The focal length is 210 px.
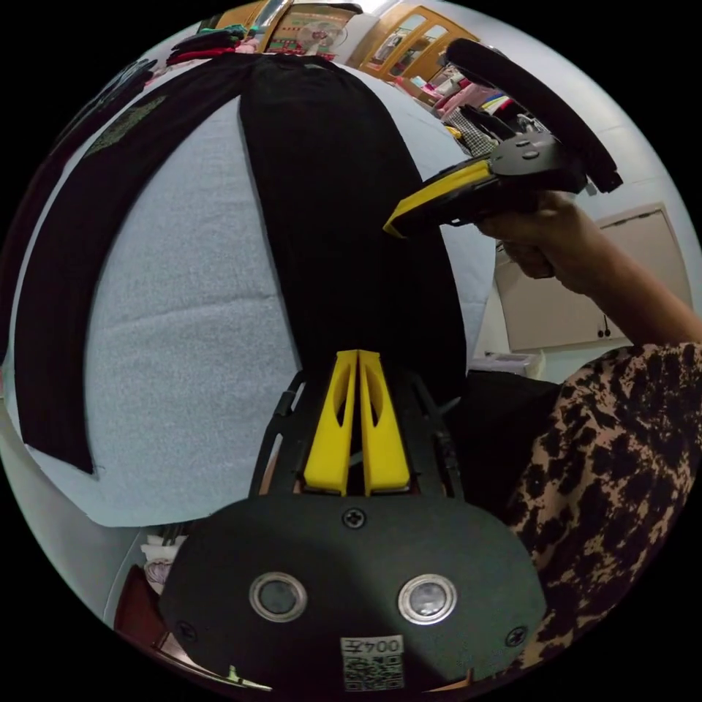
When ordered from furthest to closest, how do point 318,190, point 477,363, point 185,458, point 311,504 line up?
point 477,363
point 318,190
point 185,458
point 311,504

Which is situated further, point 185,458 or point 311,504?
point 185,458

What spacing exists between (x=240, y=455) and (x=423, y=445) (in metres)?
0.15

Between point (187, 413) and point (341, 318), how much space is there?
0.16 meters

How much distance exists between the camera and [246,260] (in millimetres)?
160

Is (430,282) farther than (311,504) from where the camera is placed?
Yes

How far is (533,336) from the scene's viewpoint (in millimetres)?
1499

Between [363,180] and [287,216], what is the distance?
112 mm

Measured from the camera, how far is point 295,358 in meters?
0.17

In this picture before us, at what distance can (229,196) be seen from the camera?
151 mm

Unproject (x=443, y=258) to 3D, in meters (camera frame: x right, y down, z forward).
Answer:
(0.119, -0.131, 0.239)

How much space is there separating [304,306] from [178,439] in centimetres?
15.7

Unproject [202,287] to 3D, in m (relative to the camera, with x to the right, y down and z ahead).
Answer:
(-0.130, -0.061, 0.142)

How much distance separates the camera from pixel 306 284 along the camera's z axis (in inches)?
6.56

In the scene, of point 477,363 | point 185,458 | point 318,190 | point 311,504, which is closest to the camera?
point 311,504

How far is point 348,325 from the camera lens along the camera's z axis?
18.3 centimetres

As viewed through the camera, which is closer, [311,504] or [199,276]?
[311,504]

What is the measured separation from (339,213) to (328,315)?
0.11 metres

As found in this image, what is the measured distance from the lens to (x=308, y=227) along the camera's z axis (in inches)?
6.67

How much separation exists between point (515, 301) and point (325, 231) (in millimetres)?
2258

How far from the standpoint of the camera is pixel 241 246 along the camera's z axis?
0.518ft

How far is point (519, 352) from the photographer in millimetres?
1683

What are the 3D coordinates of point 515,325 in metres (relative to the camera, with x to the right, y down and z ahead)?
(1.645, -0.325, 1.693)
